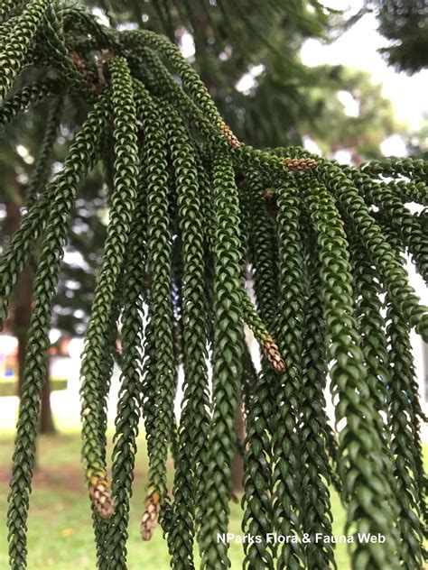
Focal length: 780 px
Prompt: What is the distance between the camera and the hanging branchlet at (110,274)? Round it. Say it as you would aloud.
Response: Twelve inches.

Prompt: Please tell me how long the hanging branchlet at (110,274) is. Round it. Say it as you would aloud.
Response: Seven inches.

